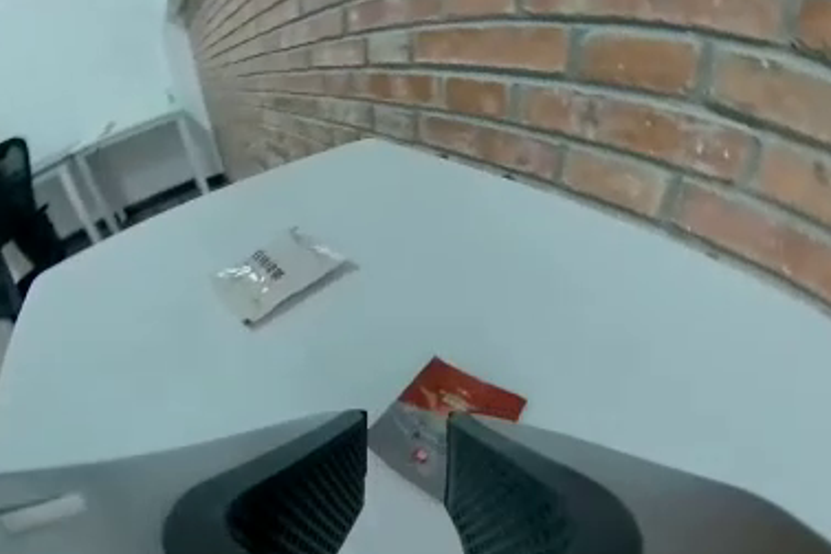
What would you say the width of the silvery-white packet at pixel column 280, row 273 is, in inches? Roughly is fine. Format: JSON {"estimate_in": 4}
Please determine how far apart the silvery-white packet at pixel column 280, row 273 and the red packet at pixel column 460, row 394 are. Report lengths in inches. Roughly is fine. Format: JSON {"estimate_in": 7}
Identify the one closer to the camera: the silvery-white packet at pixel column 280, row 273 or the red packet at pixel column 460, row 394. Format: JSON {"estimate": "red packet"}
